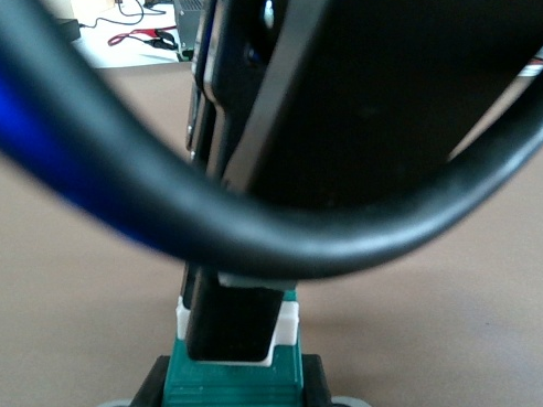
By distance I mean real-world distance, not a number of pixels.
Q: what is distance between the spot at (237, 406) and the spot at (161, 113)
Roughly is fine. Tell me briefly.
A: About 34 cm.
Q: How far does the spot at (283, 268) lie from the point of view of this shot? Roughly is fine. Answer in a sentence.
A: The depth is 6 cm.
Q: Looking at this photo, is the spot at (237, 406) or the spot at (161, 113) farther from where the picture was taken? Answer in a sentence.
A: The spot at (161, 113) is further.
